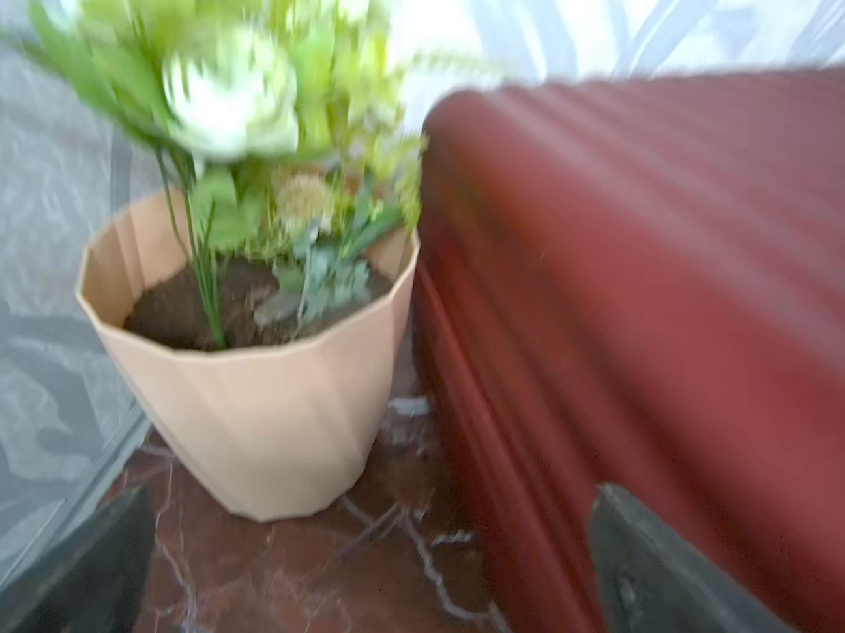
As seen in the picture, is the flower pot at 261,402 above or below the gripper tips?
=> above
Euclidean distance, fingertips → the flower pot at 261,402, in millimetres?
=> 126 millimetres
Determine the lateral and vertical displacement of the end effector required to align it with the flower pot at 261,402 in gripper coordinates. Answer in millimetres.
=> 52 millimetres to the left; 62 millimetres down
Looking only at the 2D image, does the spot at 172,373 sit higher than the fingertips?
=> yes
